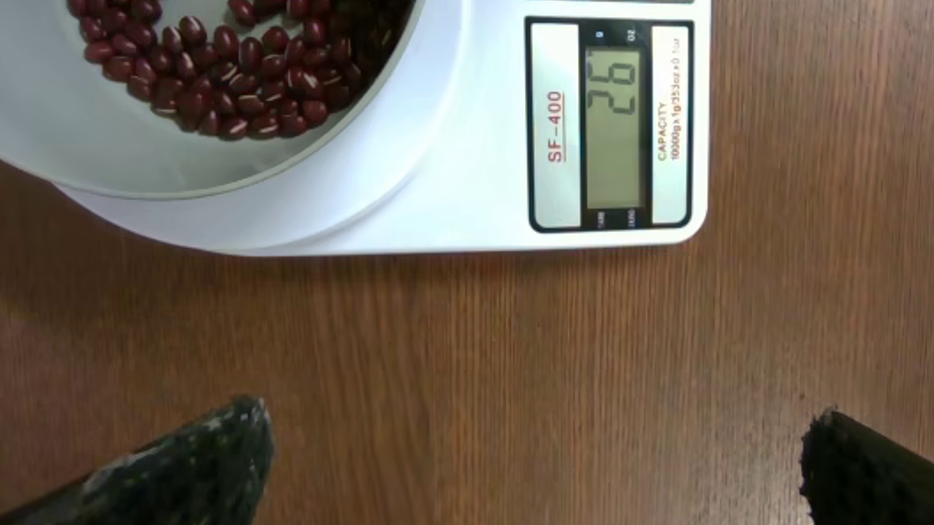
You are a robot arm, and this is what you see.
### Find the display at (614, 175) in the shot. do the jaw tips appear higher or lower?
lower

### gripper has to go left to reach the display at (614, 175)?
no

